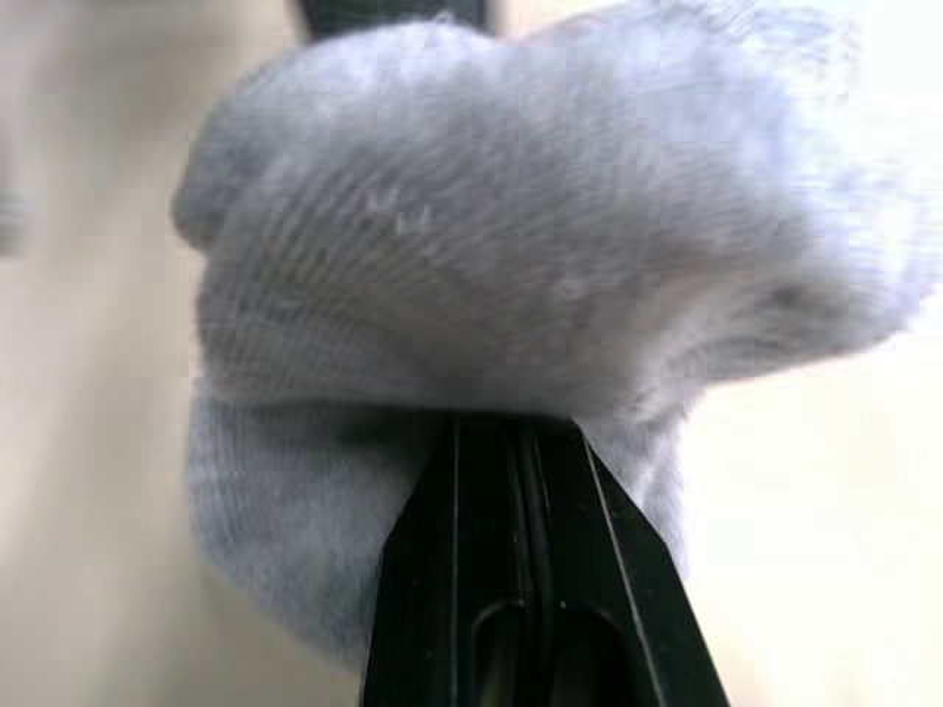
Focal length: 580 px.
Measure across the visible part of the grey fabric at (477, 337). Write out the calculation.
True size ≈ 7.7 cm
Opposite edges: (204, 361), (920, 300)
Apparent size = √((920 - 204)² + (361 - 300)²) = 719 px
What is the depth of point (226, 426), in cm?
8.1
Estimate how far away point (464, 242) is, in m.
0.05
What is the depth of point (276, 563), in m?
0.08
